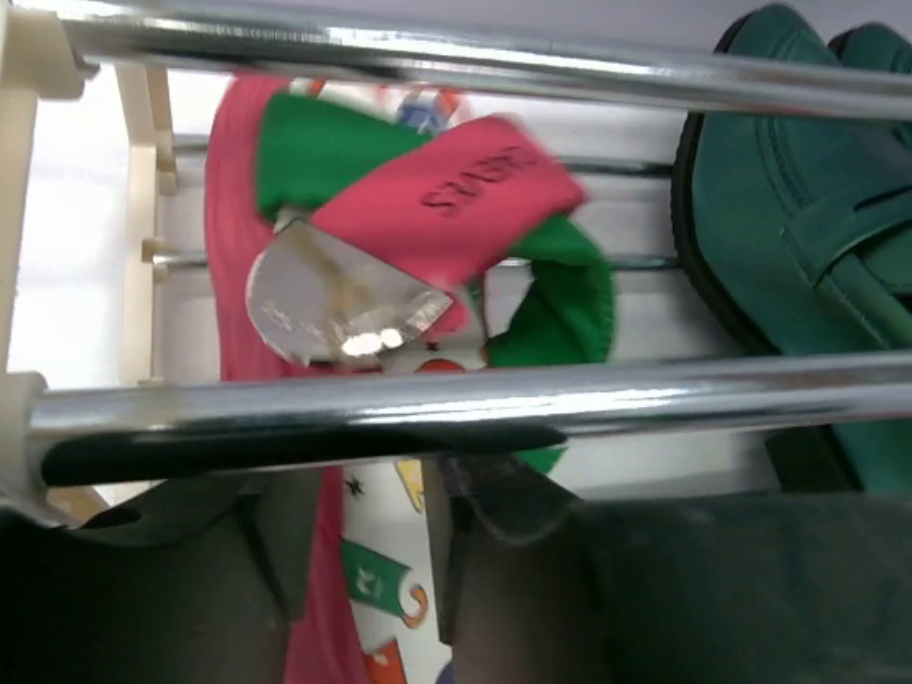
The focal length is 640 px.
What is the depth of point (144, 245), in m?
0.243
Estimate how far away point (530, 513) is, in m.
0.074
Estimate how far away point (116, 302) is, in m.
0.261
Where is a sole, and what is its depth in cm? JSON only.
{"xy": [808, 458], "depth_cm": 25.2}
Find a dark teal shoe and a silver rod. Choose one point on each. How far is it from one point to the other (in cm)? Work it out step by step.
Dark teal shoe: at (790, 206), depth ≈ 26.5 cm
Silver rod: at (95, 437), depth ≈ 7.6 cm
Gap in the image plane ≈ 21.1 cm
Depth gap = 26.5 - 7.6 = 18.9 cm
Total distance = √(gap in the image plane² + depth gap²) = √(21.1² + 18.9²) = 28.3 cm
